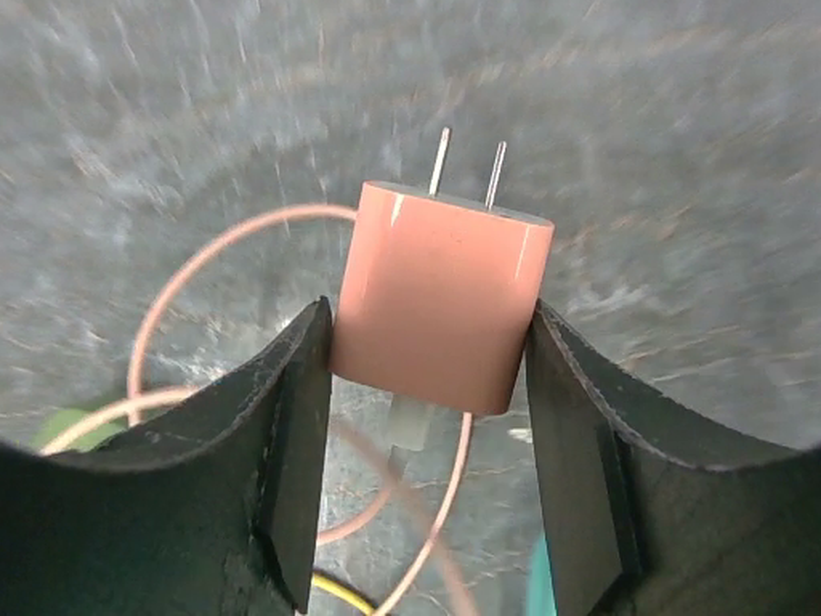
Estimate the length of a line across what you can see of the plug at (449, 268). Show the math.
Physical span ≈ 4.2 cm
Edges: (351, 244), (539, 291)
Span in the image = √((539 − 351)² + (291 − 244)²) = 194 px
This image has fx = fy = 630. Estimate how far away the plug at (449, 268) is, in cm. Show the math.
Distance from the camera = focal length × physical span ÷ span in the image = 630 × 4.2 ÷ 194 = 13.6 cm
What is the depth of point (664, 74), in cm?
22.9
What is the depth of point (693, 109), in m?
0.23
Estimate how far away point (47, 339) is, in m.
0.23
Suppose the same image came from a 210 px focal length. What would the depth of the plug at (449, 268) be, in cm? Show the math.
Distance from the camera = focal length × physical span ÷ span in the image = 210 × 4.2 ÷ 194 = 4.5 cm
